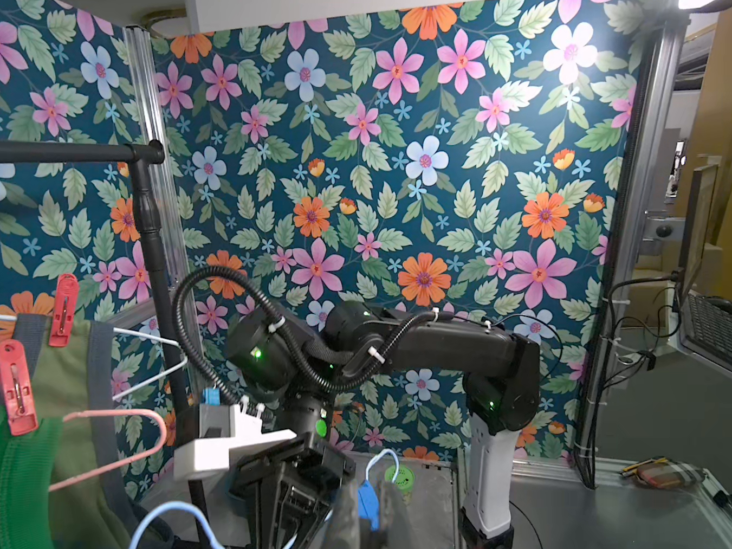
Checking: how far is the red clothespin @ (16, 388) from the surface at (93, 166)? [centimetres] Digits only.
63.8
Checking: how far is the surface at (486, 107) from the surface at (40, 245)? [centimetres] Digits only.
83.4
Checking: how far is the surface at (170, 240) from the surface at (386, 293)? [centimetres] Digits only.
53.4
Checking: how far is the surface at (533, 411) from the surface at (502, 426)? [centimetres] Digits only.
4.8
